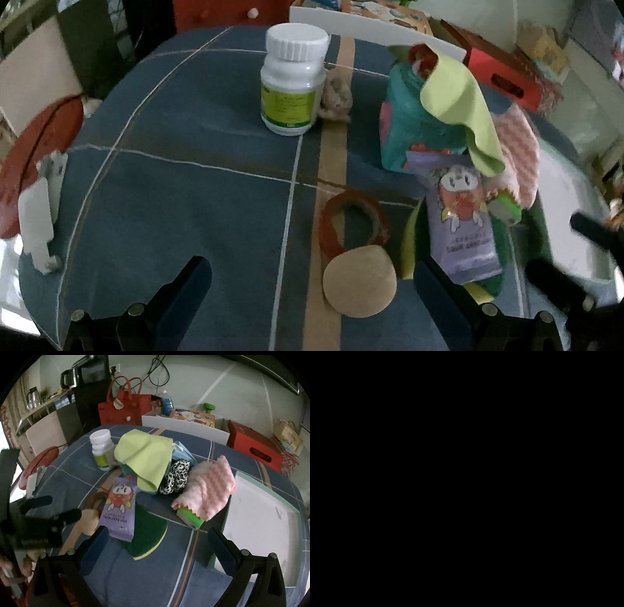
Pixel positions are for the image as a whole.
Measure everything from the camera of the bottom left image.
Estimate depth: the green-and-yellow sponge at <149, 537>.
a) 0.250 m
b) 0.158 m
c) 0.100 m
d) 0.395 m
b) 0.158 m
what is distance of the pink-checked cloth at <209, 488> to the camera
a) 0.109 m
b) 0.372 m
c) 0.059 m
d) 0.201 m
d) 0.201 m
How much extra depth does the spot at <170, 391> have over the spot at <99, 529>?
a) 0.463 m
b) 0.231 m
a) 0.463 m
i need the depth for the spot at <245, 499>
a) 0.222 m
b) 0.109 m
a) 0.222 m
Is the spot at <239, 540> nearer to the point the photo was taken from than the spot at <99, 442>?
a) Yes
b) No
a) Yes
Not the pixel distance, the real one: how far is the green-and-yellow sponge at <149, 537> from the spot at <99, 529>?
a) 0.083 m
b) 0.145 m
a) 0.083 m
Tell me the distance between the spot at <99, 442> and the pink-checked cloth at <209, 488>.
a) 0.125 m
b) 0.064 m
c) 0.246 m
c) 0.246 m
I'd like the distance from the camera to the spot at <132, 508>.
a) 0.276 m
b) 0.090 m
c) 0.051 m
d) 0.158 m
d) 0.158 m
